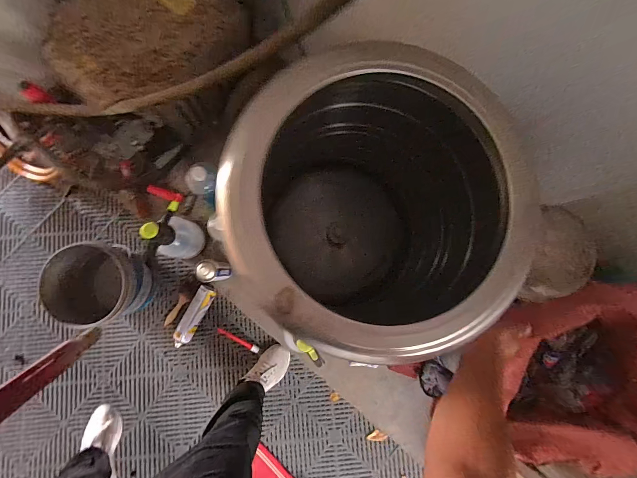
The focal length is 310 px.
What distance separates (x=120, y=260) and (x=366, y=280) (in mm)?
766

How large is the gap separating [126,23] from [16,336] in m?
1.16

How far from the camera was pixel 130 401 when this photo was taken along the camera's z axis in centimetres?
113.3

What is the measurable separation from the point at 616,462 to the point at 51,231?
1943mm

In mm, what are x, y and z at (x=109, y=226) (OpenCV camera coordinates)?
(-811, -46, 1201)

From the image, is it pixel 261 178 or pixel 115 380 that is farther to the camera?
pixel 115 380

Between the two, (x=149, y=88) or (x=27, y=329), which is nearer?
(x=149, y=88)

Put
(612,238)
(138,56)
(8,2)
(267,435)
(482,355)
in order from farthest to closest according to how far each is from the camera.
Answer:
(267,435) > (8,2) > (138,56) > (612,238) > (482,355)

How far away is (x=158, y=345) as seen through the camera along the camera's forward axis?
1.17 m

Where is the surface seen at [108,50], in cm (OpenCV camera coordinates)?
(-49.8, -44.6, 73.5)

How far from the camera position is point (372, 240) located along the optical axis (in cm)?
94.2

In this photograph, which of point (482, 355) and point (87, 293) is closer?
point (482, 355)

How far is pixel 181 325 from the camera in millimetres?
1138

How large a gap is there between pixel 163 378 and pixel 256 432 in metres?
0.55

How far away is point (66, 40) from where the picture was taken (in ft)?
2.38

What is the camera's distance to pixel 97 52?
0.73m

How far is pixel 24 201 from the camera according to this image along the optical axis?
46.80 inches

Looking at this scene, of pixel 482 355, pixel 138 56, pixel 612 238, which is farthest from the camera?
pixel 138 56

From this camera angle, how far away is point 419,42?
70.7 centimetres

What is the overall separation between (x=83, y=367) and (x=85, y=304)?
276 millimetres

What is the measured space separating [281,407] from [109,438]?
557 mm

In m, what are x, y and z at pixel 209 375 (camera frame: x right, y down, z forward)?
(-0.409, 0.510, 1.159)

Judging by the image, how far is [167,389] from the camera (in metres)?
1.15
